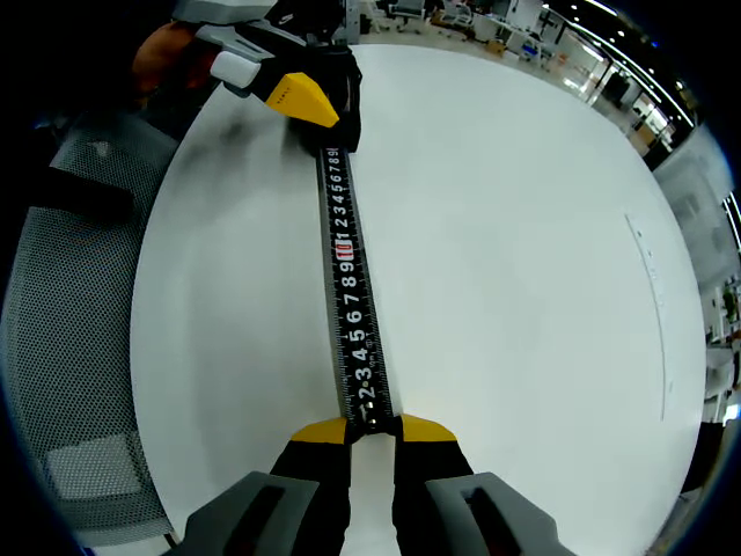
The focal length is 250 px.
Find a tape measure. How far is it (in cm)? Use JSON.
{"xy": [353, 323], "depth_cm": 12.2}
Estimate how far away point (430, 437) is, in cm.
8.2
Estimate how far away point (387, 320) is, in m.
0.142
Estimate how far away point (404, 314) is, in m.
0.143
